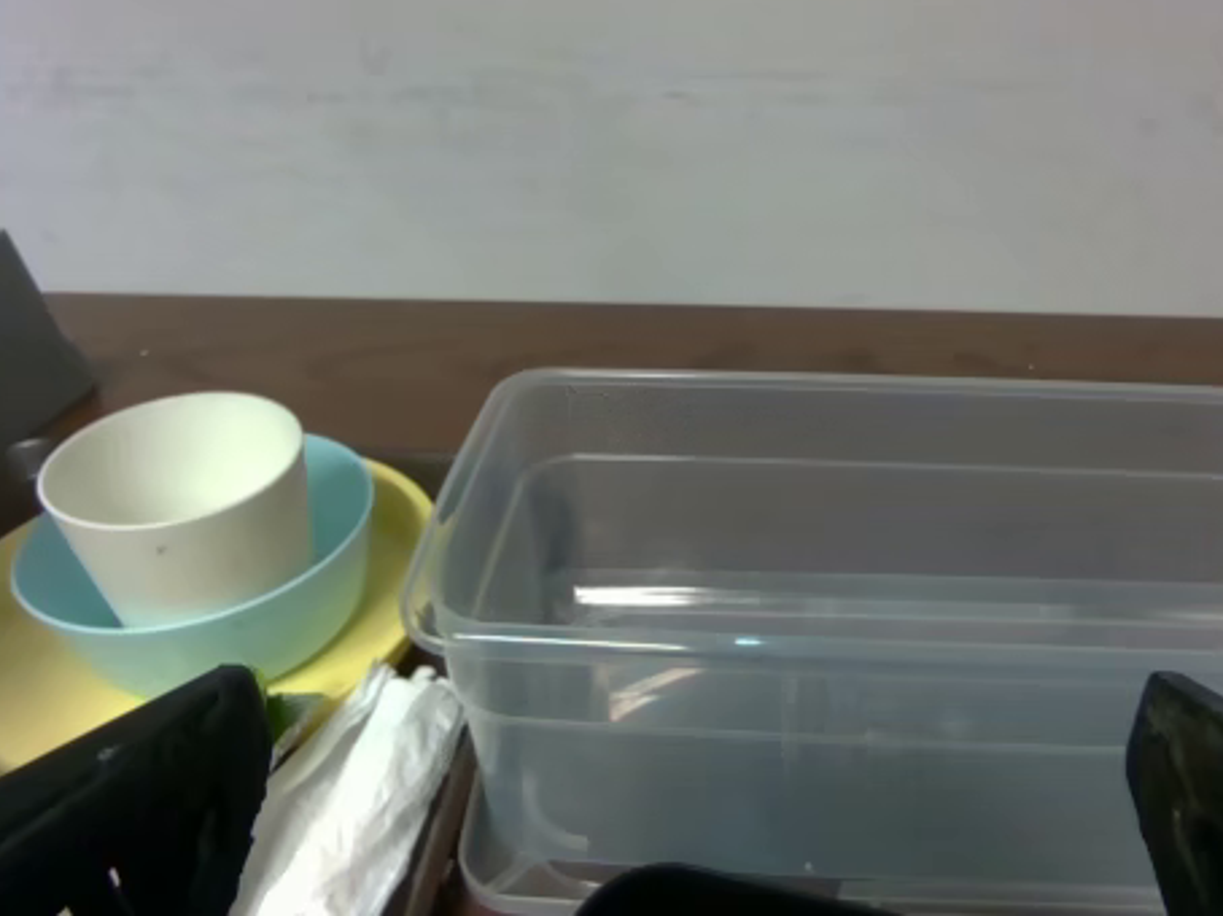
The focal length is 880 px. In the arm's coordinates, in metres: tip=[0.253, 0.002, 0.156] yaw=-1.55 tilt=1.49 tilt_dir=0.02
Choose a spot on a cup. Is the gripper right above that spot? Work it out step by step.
Cup: pixel (171, 488)
Going straight down, the gripper lands: below the picture
Error right in the picture ≈ -0.185 m
Error up in the picture ≈ 0.189 m
Picture right, in the arm's axes = (cos(yaw), sin(yaw)) = (cos(-1.55), sin(-1.55)) = (0.021, -1.000)
Picture up, in the arm's axes = (-sin(yaw), cos(yaw)) = (1.000, 0.021)
Move = error right × picture right + error up × picture up = -0.185 × (0.021, -1.000) + 0.189 × (1.000, 0.021) = (0.185, 0.189) m
Target = tip + move = (0.253, 0.002) + (0.185, 0.189) = (0.438, 0.191) m
Distance to move = √(0.185² + 0.189²) = 0.264 m
Lined up (within 0.02 m)? 0.264 ≥ 0.02, so no
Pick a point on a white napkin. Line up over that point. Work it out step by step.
White napkin: pixel (351, 793)
Going straight down, the gripper lands: below the picture
Error right in the picture ≈ -0.101 m
Error up in the picture ≈ 0.100 m
Picture right, in the arm's axes = (cos(yaw), sin(yaw)) = (cos(-1.55), sin(-1.55)) = (0.021, -1.000)
Picture up, in the arm's axes = (-sin(yaw), cos(yaw)) = (1.000, 0.021)
Move = error right × picture right + error up × picture up = -0.101 × (0.021, -1.000) + 0.100 × (1.000, 0.021) = (0.098, 0.103) m
Target = tip + move = (0.253, 0.002) + (0.098, 0.103) = (0.351, 0.105) m
Distance to move = √(0.098² + 0.103²) = 0.142 m
Lined up to begin with (within 0.02 m)? 0.142 ≥ 0.02, so no
